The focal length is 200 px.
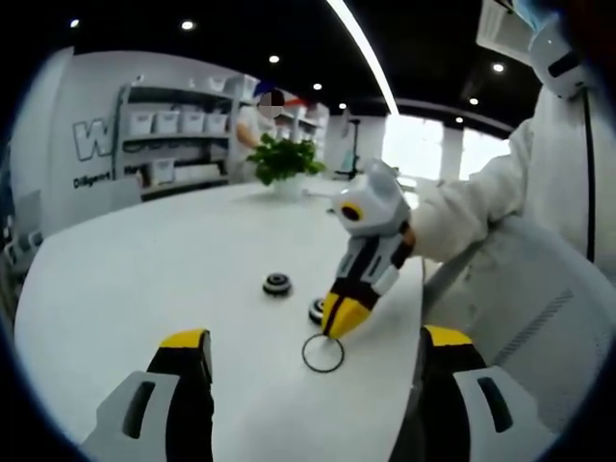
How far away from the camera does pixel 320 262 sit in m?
0.401

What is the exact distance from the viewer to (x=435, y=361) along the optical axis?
0.065 meters

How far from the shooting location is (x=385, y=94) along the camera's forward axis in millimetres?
3206

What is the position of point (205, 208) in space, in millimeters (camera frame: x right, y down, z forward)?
(-415, -108, 708)

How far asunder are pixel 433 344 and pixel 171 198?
44.41 inches

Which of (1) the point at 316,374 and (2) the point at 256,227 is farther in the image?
(2) the point at 256,227

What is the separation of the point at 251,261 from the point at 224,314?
0.151 metres

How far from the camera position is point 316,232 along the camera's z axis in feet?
1.817

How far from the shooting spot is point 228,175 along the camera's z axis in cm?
234.3

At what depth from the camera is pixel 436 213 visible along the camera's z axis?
234 mm

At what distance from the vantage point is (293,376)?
0.551 ft

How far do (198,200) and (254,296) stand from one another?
746mm

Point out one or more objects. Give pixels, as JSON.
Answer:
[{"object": "ring", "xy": [324, 353]}]

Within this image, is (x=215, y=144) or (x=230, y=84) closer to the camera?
(x=230, y=84)

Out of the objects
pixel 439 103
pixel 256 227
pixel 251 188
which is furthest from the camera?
pixel 439 103

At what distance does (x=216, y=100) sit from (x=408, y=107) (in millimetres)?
4545

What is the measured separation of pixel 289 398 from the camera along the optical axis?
143 mm

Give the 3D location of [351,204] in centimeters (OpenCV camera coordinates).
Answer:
(4.1, -3.4, 21.3)
